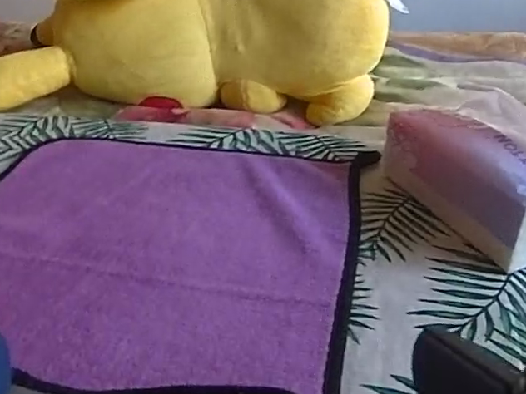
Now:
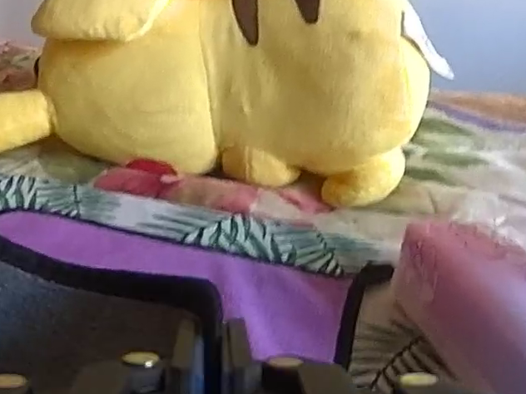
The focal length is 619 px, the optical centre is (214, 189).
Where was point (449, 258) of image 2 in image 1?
[424, 130]
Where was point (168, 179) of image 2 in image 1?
[178, 111]
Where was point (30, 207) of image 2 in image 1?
[71, 136]
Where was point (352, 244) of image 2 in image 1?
[343, 142]
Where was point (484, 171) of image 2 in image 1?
[439, 92]
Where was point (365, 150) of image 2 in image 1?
[341, 75]
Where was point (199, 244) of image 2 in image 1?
[222, 149]
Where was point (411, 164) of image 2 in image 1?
[377, 89]
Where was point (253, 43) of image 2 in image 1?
out of view
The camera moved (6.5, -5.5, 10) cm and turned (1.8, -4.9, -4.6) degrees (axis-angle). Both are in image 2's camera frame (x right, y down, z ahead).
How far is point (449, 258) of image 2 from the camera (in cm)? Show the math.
In image 1: (424, 130)
Lens distortion: too large to triangulate
Estimated depth: about 32.4 cm
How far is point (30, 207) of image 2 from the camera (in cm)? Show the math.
In image 1: (71, 136)
Lens distortion: too large to triangulate
Estimated depth: about 48.1 cm
